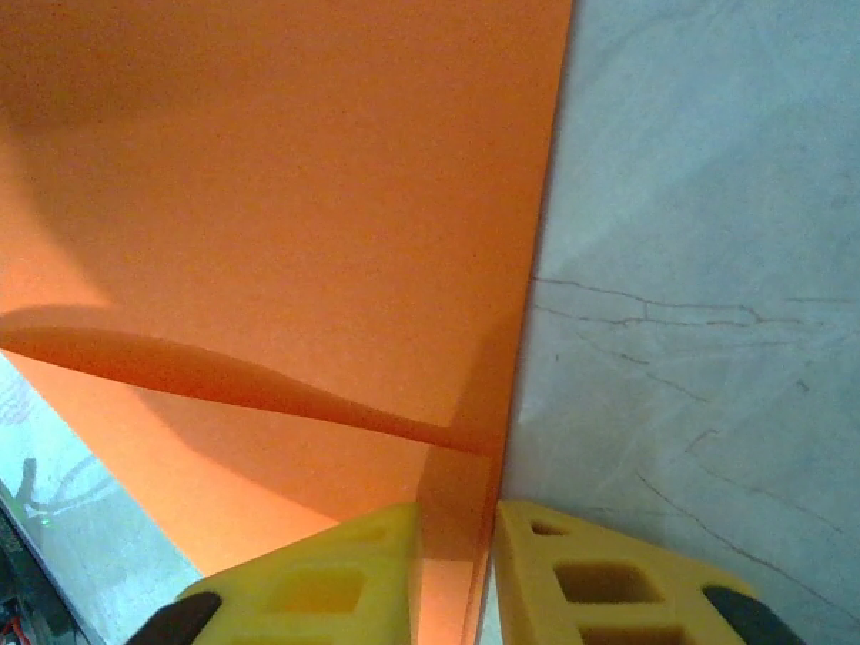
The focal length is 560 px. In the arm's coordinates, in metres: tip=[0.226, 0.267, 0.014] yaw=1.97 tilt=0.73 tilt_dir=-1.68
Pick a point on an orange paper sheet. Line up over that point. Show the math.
Orange paper sheet: at (271, 184)
Where the gripper would land: (469, 526)
Gap right in the picture ≈ -0.030 m
Gap up in the picture ≈ 0.057 m
Picture right, in the arm's axes = (cos(yaw), sin(yaw)) = (cos(1.97), sin(1.97)) = (-0.389, 0.921)
Picture up, in the arm's axes = (-sin(yaw), cos(yaw)) = (-0.921, -0.389)
Move = gap right × picture right + gap up × picture up = -0.030 × (-0.389, 0.921) + 0.057 × (-0.921, -0.389) = (-0.041, -0.050) m
New position = tip + move = (0.226, 0.267) + (-0.041, -0.050) = (0.185, 0.217) m
Distance to move = √((-0.041)² + (-0.050)²) = 0.065 m
Lined up to begin with (within 0.02 m)? 0.065 ≥ 0.02, so no
